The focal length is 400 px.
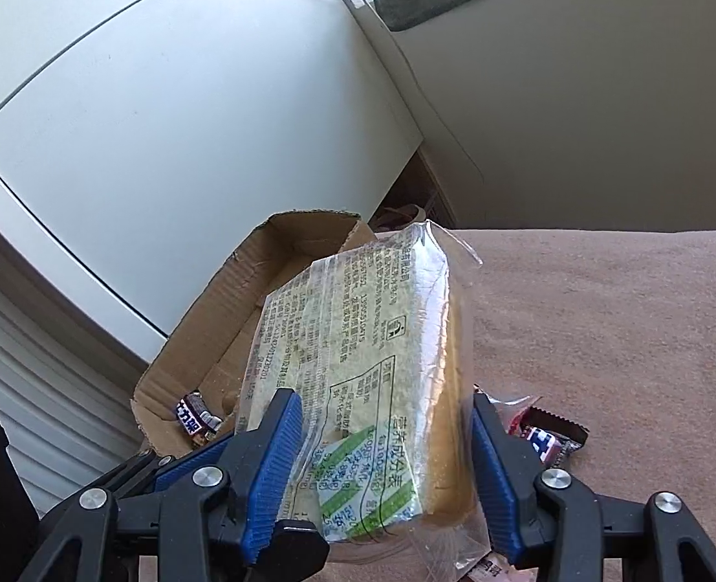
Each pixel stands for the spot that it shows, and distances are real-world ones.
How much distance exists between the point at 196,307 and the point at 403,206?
60.9cm

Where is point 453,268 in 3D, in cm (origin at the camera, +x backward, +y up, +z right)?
(-12.9, 0.7, 3.1)

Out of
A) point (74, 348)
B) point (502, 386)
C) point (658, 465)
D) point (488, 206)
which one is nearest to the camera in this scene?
point (658, 465)

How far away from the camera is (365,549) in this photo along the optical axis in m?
0.096

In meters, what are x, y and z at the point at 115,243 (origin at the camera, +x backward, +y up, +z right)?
(-0.393, 0.056, -0.277)

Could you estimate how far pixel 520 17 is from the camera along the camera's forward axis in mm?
473

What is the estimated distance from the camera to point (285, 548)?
8.0cm

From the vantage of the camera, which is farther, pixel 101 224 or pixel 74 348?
pixel 74 348

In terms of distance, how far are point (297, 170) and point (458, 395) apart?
532 mm

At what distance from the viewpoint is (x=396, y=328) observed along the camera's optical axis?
0.369ft

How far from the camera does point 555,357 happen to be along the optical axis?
0.227m

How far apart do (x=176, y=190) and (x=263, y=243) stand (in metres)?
0.135

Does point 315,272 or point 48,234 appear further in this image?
point 48,234

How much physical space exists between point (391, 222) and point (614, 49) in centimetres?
57.5

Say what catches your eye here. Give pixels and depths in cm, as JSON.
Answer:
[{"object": "pack", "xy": [367, 383], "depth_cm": 10.9}]

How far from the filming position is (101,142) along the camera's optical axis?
363mm

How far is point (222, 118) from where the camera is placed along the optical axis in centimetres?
47.7

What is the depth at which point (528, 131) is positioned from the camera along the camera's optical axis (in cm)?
62.4
